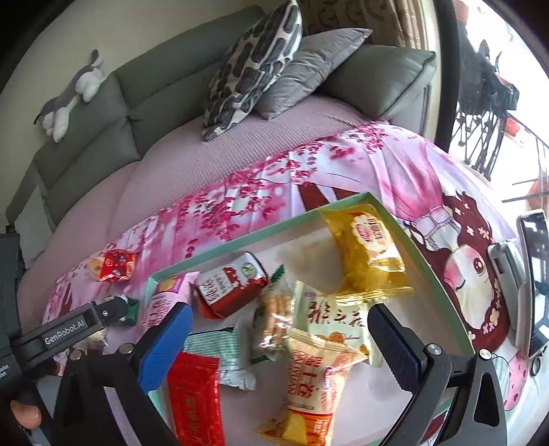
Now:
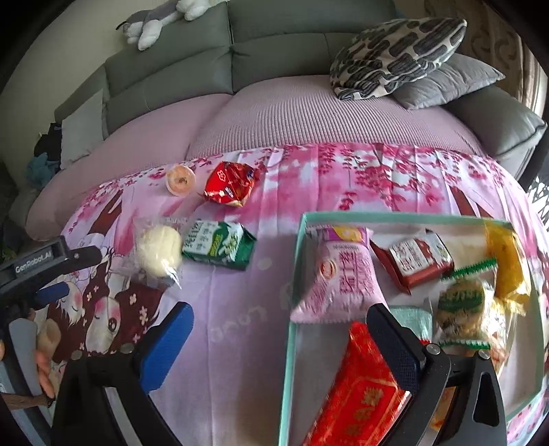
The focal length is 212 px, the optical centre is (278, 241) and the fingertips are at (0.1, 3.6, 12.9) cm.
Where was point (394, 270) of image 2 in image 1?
[204, 303]
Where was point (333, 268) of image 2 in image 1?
[146, 316]
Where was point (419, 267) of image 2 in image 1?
[223, 293]
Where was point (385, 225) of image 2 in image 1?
[209, 262]
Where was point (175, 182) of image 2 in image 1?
[95, 270]
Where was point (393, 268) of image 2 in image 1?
[203, 301]
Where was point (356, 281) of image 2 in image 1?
[155, 322]
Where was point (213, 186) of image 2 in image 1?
[105, 272]
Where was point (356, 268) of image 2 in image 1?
[158, 312]
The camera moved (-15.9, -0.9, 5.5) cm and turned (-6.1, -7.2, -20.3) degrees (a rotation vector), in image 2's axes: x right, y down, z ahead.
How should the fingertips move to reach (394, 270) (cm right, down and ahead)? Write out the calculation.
In image 1: (204, 303)
Lens distortion: too large to triangulate
Estimated depth ≈ 15.3 cm
Right of the camera ≈ 9.5 cm
Down from the camera ≈ 2.4 cm
From the fingertips = (right, down, depth) - fingertips = (9.5, 2.4, 15.3) - (0.1, 3.6, 12.9) = (9.4, -1.2, 2.4) cm
If I closed now, would that point be between the fingertips? no
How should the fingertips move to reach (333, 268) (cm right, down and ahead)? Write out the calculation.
In image 1: (146, 316)
Lens distortion: too large to triangulate
Estimated depth ≈ 14.1 cm
Right of the camera = (x - centre x) * depth / focal length = (333 - 278) * 14.1 / 212 = 3.7 cm
Down from the camera = (y - centre y) * depth / focal length = (268 - 241) * 14.1 / 212 = 1.8 cm
From the fingertips = (right, down, depth) - fingertips = (3.7, 1.8, 14.1) - (0.1, 3.6, 12.9) = (3.6, -1.8, 1.2) cm
If I closed now, would that point be between the fingertips? no
